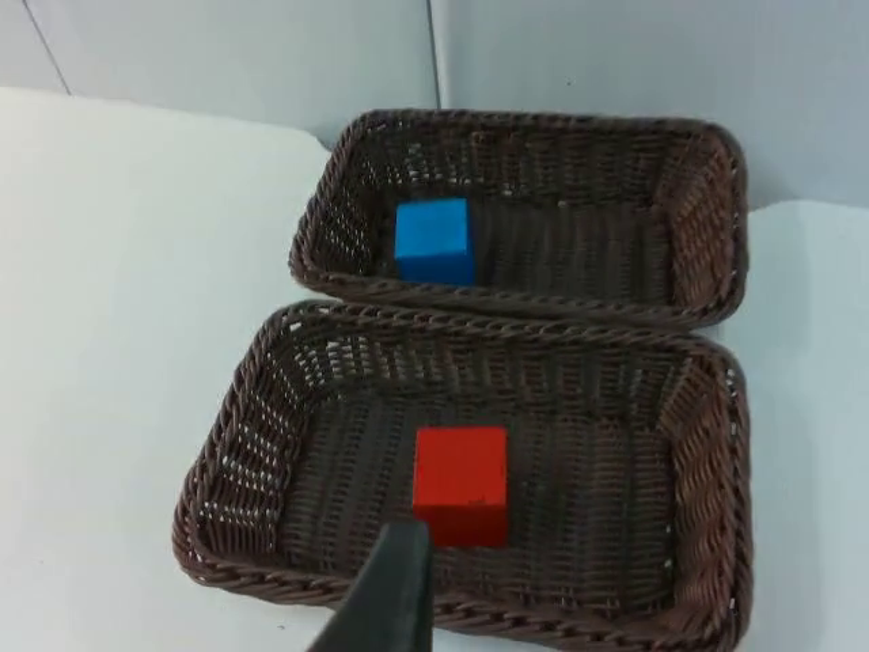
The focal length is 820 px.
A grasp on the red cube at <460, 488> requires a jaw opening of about 49 mm.
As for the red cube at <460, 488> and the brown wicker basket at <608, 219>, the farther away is the brown wicker basket.
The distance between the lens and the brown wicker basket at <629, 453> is 498 mm.
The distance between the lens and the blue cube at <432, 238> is 556 mm.
